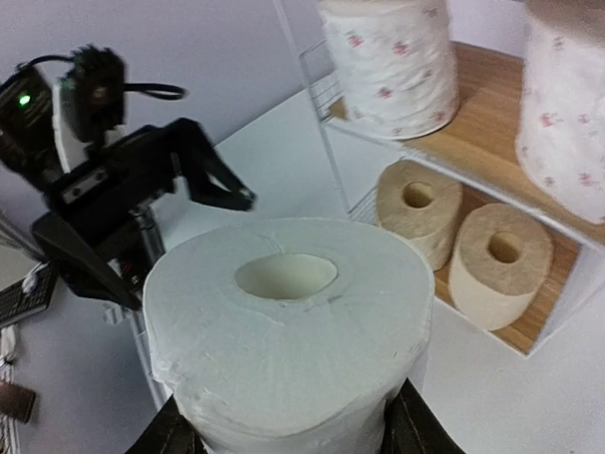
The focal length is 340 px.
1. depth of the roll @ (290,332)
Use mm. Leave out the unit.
81
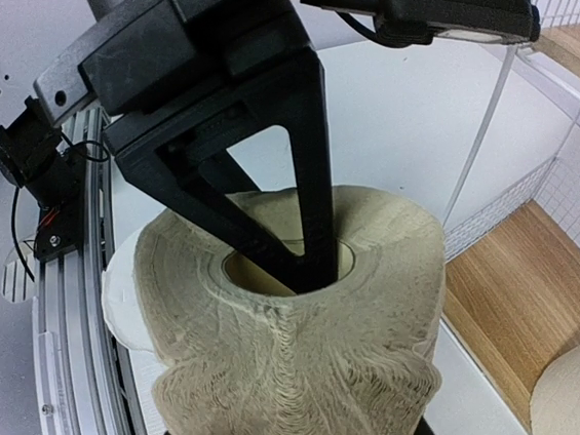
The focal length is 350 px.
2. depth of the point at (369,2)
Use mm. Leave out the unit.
88
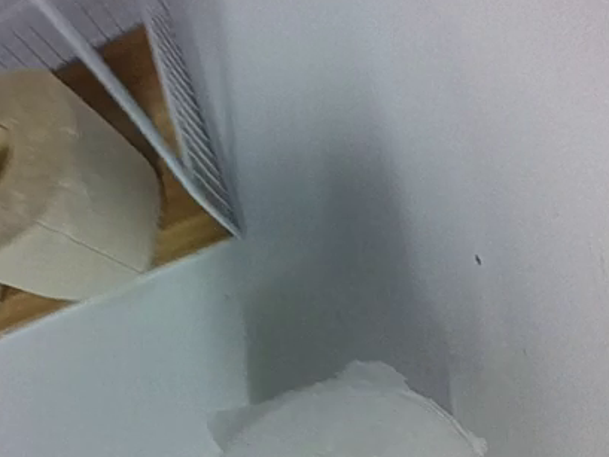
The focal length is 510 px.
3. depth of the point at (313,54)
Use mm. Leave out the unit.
339
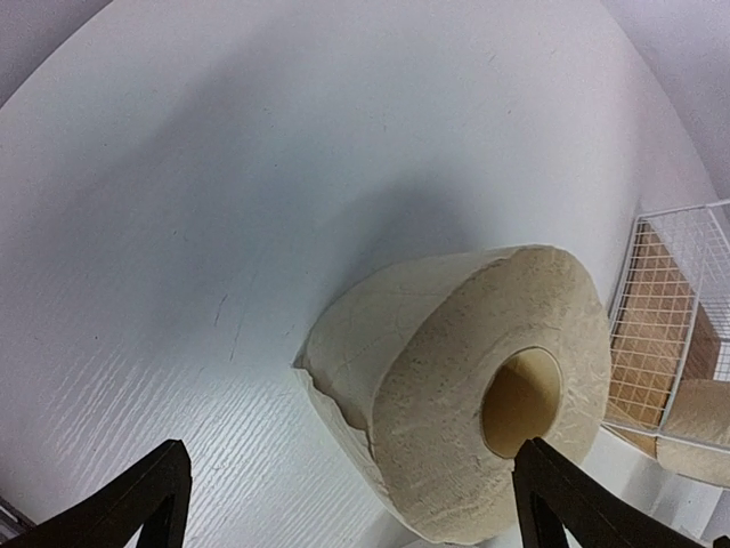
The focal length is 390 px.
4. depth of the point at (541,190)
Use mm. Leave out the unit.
265
